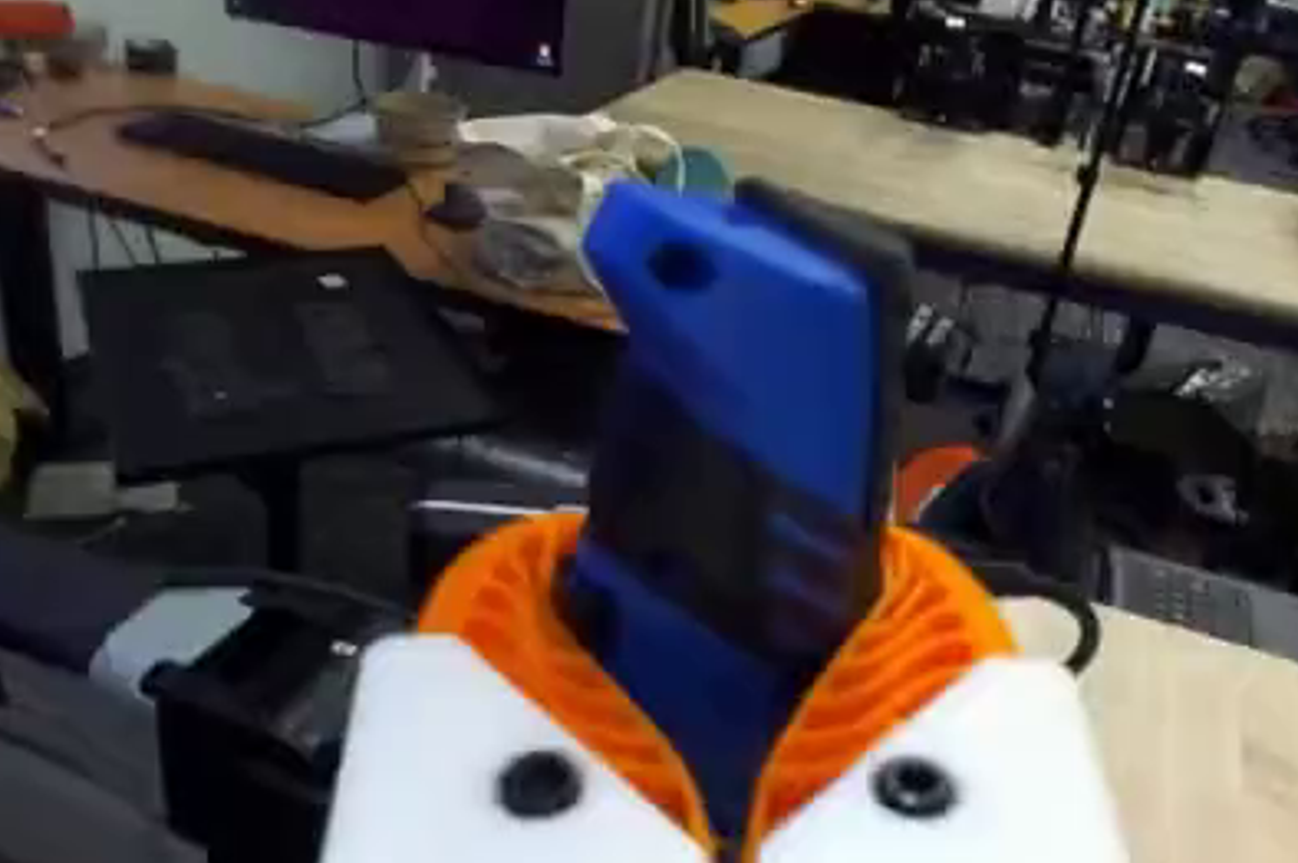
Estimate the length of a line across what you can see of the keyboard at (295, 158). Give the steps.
Actual size ≈ 40.3 cm
Edge pixels: (139, 117), (400, 186)
Size in pixels = sqrt((400 - 139)^2 + (186 - 117)^2) = 270 px
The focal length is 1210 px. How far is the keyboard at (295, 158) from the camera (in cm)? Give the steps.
Distance = focal length * actual size / size in pixels = 1210 * 40.3 / 270 = 180.6 cm
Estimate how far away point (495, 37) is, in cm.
178.0
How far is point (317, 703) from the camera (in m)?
0.36
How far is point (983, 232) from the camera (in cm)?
210.7
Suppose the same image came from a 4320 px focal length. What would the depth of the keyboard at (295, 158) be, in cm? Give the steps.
Distance = focal length * actual size / size in pixels = 4320 * 40.3 / 270 = 644.8 cm
